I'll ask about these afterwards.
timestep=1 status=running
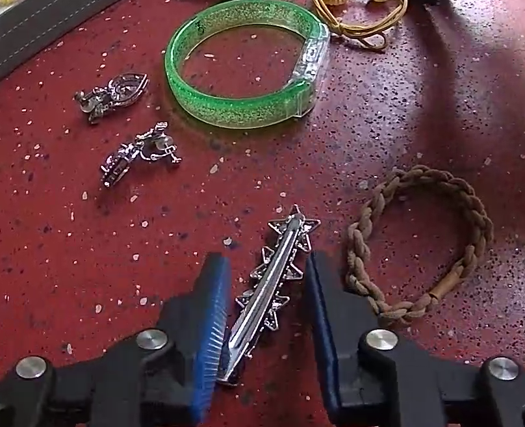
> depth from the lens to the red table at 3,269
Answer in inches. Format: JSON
{"answer_in": 5.5}
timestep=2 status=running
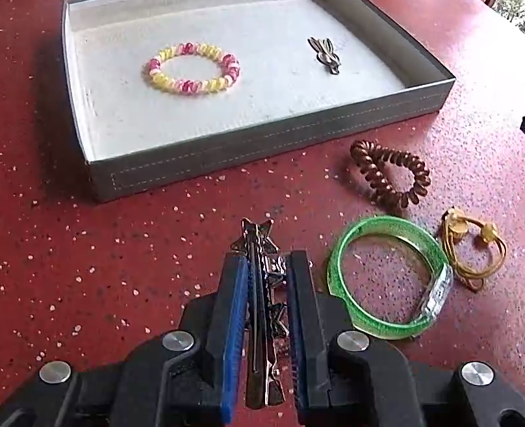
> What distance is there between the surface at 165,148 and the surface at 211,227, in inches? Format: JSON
{"answer_in": 2.1}
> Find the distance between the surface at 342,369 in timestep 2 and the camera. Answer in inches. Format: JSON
{"answer_in": 3.0}
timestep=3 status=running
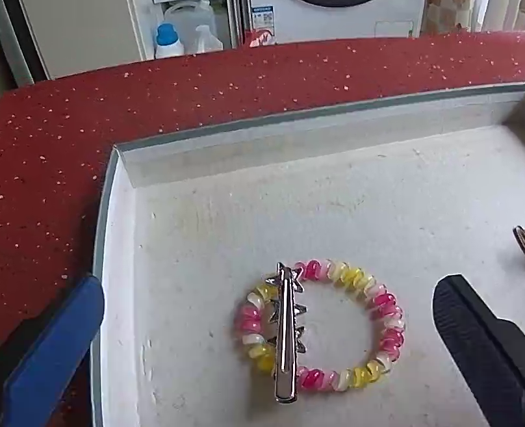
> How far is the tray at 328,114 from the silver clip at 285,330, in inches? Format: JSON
{"answer_in": 4.9}
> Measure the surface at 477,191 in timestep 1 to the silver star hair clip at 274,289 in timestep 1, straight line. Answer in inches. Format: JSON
{"answer_in": 3.4}
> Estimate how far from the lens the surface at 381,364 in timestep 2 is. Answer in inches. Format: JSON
{"answer_in": 2.8}
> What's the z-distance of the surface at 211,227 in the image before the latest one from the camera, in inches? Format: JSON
{"answer_in": 9.1}
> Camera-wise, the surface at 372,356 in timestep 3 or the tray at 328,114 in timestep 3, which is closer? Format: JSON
{"answer": "surface at 372,356 in timestep 3"}
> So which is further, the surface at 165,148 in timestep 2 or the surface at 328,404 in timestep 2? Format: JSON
{"answer": "surface at 165,148 in timestep 2"}
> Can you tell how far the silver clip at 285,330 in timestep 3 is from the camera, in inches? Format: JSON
{"answer_in": 6.5}
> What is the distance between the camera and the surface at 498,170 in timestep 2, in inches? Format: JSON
{"answer_in": 11.5}
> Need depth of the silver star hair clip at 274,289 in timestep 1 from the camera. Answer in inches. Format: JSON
{"answer_in": 4.9}
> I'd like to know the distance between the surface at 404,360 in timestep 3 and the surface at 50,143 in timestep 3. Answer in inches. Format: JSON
{"answer_in": 11.0}
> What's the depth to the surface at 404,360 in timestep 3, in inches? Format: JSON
{"answer_in": 6.4}
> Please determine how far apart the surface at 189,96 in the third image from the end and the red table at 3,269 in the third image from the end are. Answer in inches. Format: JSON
{"answer_in": 4.2}
